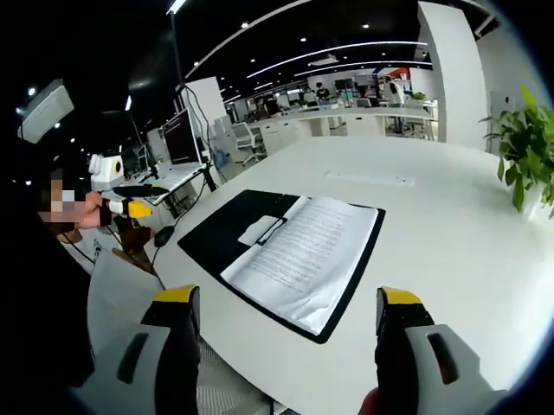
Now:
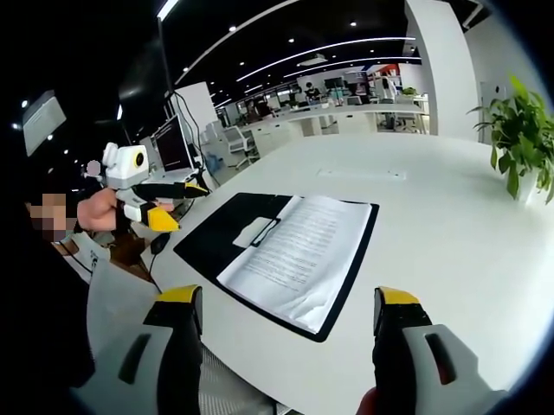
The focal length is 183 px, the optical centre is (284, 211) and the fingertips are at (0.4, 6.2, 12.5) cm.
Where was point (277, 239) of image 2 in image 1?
[283, 239]
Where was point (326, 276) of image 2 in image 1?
[329, 279]
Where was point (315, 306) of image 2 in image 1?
[318, 308]
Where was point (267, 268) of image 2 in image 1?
[271, 267]
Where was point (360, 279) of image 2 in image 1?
[363, 284]
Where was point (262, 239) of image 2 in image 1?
[268, 237]
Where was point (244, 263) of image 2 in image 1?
[249, 261]
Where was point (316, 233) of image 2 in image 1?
[322, 236]
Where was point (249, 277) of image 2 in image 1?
[253, 275]
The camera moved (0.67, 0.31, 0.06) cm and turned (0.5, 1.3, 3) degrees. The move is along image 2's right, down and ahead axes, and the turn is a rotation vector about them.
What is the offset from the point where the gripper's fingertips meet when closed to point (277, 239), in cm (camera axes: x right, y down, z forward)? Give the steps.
Same point in image 1: (283, 239)
Lens distortion: small
With the camera's turn undone = (283, 239) rotated by (-0.5, -1.3, -3) degrees = (280, 241)
Disparity in x = 280 − 277 = 3 px, too small to triangulate
Depth ≈ 36.5 cm
Right of the camera ≈ -1.5 cm
Down from the camera ≈ 5.8 cm
From the fingertips = (right, down, depth) − fingertips = (-1.5, 5.8, 36.5) − (0.4, 6.2, 12.5) = (-1.9, -0.4, 24.0) cm
If I closed now, would that point be between the fingertips? no
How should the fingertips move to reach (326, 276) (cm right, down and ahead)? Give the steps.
Same point in image 1: (329, 279)
Lens distortion: small
With the camera's turn undone = (329, 279) rotated by (-0.5, -1.3, -3) degrees = (328, 278)
Disparity in x = 328 − 326 = 2 px, too small to triangulate
Depth ≈ 26.4 cm
Right of the camera ≈ 6.4 cm
Down from the camera ≈ 10.0 cm
From the fingertips = (right, down, depth) − fingertips = (6.4, 10.0, 26.4) − (0.4, 6.2, 12.5) = (6.0, 3.8, 13.9) cm
If I closed now, would that point be between the fingertips? no
